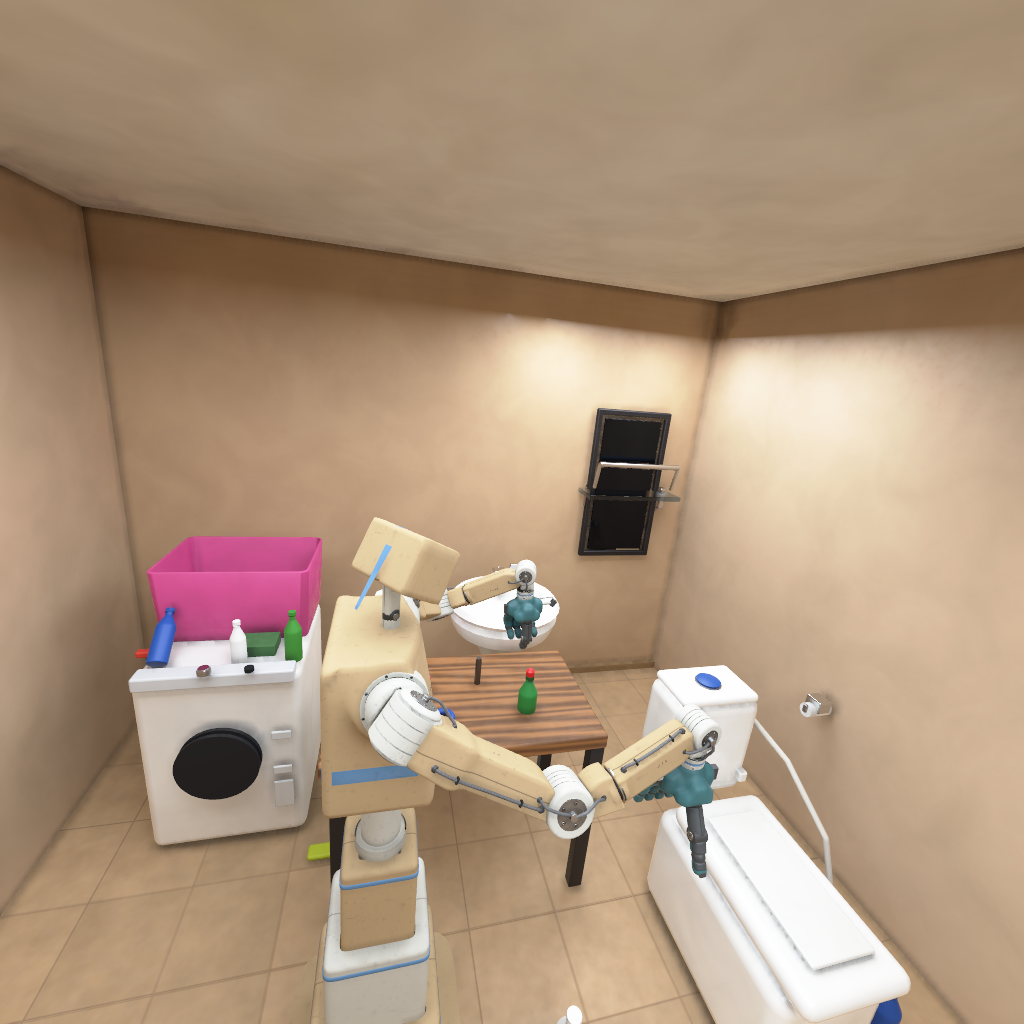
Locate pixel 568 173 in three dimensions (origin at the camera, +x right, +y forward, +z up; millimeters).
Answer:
(161, 1365, 966)

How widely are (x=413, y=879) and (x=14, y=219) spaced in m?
2.665

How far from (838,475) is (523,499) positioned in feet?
5.620

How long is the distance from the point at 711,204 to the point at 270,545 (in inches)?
95.38

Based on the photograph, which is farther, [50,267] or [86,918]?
[50,267]

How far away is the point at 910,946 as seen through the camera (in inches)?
75.58

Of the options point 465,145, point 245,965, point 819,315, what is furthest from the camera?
point 819,315

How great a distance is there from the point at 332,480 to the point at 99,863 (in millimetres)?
1965

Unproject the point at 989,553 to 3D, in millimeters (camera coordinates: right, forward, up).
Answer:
(1687, 1690, -147)

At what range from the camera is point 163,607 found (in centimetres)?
205.2

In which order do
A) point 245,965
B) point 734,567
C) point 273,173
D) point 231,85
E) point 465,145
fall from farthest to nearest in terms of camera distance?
point 734,567
point 245,965
point 273,173
point 465,145
point 231,85

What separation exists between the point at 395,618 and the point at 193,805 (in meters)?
1.830

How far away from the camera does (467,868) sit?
6.966 ft

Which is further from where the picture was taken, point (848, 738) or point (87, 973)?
point (848, 738)

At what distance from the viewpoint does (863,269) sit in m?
2.048

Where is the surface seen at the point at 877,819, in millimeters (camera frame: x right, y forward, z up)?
(1571, 2056, -1322)

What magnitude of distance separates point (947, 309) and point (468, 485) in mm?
2358

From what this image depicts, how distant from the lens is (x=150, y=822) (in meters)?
2.196

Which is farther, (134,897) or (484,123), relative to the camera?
(134,897)

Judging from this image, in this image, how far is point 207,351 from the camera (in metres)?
2.479

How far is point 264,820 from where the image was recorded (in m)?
2.162

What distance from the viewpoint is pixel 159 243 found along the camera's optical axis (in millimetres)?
2304

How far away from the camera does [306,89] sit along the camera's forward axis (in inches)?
41.64
